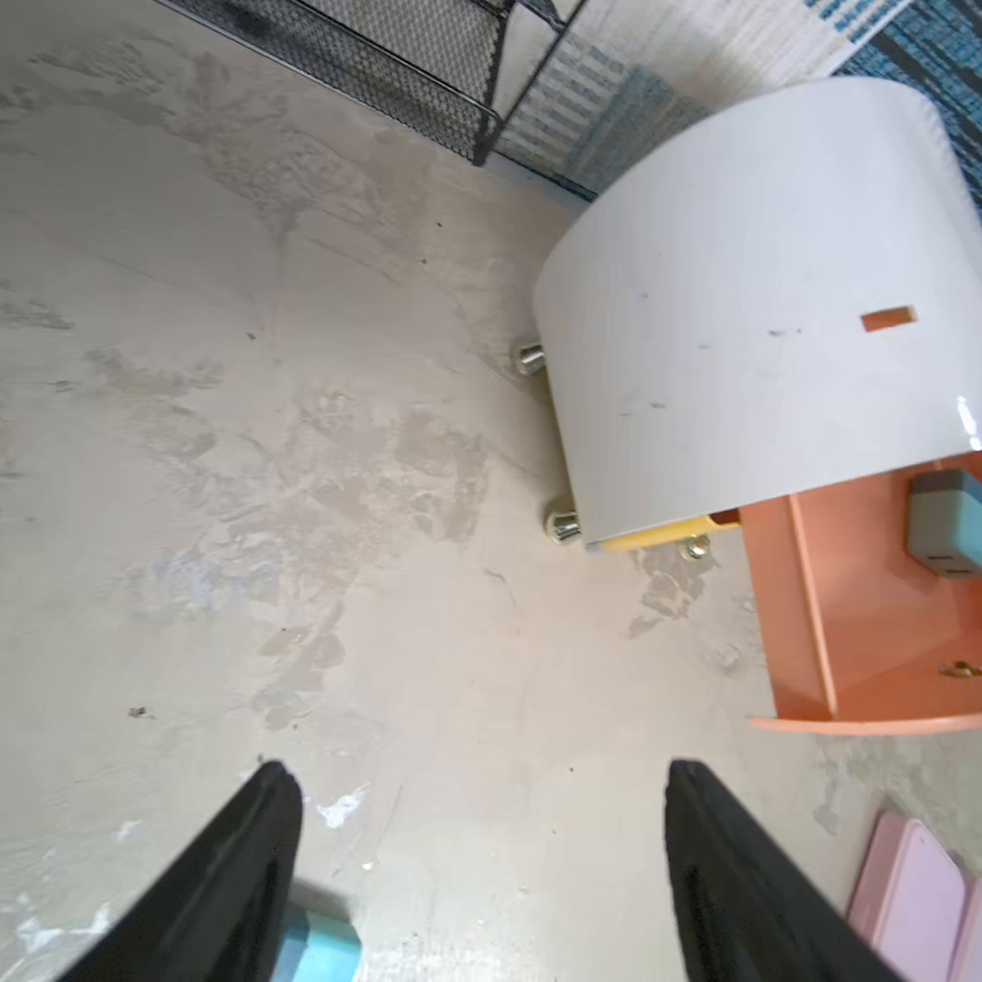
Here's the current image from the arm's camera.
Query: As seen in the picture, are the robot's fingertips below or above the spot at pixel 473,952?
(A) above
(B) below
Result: A
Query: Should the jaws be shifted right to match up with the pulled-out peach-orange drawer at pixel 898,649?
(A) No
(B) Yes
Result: B
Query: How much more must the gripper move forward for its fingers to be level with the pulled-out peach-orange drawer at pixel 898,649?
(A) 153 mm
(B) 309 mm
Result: A
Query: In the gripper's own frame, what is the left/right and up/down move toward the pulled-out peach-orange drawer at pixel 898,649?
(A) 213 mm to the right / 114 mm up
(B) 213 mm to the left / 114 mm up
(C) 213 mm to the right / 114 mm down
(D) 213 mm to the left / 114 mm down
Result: C
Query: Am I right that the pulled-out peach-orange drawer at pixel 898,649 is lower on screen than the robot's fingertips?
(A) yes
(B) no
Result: B
